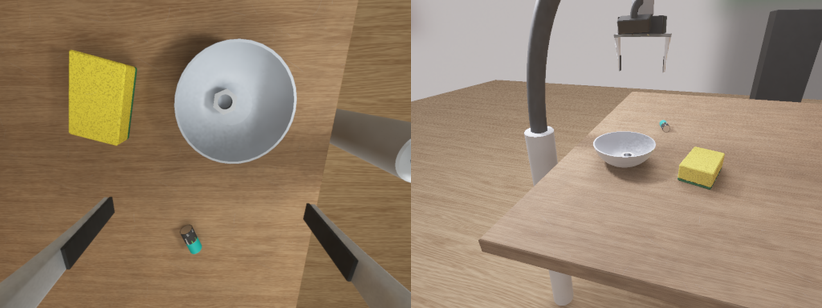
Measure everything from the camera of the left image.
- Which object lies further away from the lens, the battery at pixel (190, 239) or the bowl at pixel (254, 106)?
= battery
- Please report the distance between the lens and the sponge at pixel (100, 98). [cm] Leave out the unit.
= 25.6
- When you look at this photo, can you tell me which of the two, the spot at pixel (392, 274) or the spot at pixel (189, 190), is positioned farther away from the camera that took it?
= spot at pixel (392, 274)
